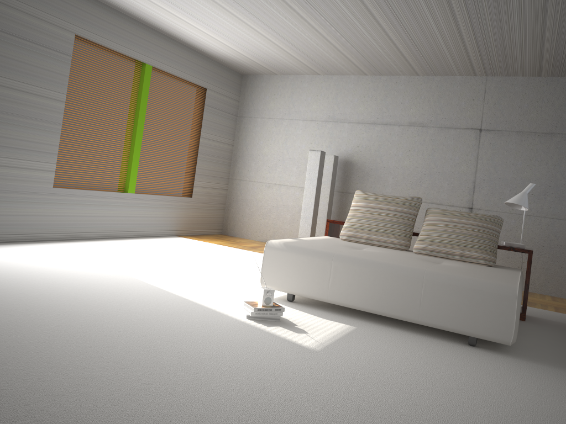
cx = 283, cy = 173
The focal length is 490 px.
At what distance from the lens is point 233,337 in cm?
319

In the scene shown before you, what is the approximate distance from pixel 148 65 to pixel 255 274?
3.66m

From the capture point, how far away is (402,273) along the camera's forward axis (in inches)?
155

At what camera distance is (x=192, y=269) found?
17.7 ft

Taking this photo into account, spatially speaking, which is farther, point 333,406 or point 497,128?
point 497,128

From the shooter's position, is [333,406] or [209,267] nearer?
[333,406]

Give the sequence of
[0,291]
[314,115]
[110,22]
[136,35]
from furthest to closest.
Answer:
[314,115] > [136,35] > [110,22] > [0,291]

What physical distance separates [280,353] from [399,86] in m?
6.05

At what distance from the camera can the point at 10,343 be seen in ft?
8.56

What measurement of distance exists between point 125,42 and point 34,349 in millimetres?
5158

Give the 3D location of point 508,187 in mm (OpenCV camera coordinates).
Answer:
(3355, 215, 7259)

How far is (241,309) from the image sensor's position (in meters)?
3.92

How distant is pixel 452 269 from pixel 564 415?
5.24 feet

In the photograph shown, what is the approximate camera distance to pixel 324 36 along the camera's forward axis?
6648mm

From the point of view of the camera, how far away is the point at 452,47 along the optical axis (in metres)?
6.43

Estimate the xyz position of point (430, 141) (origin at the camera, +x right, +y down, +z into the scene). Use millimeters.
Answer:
(2361, -512, 7831)

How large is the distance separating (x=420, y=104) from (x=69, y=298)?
6134 mm

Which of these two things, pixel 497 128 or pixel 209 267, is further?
pixel 497 128

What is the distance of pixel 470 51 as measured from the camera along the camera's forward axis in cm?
647

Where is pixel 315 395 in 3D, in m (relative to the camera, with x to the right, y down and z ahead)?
(0.16, 1.11, 2.44)

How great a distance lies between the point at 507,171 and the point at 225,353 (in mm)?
5847

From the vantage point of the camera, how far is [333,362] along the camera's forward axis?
2.96 m

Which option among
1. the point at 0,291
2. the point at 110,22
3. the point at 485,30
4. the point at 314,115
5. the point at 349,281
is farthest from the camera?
the point at 314,115
